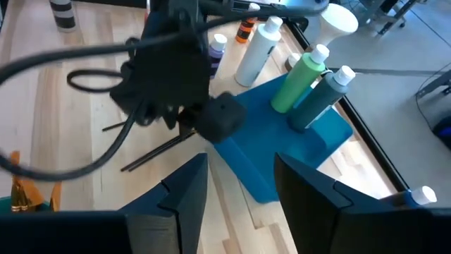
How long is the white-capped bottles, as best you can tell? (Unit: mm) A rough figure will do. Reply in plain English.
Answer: In the real world, the longest dimension of the white-capped bottles is about 162 millimetres.
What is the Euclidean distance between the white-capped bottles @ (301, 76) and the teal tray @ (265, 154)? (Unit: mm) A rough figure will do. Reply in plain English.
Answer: The teal tray lies at a distance from the white-capped bottles of about 164 millimetres.
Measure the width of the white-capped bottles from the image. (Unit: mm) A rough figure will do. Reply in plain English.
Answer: The white-capped bottles have a width of 48 millimetres.
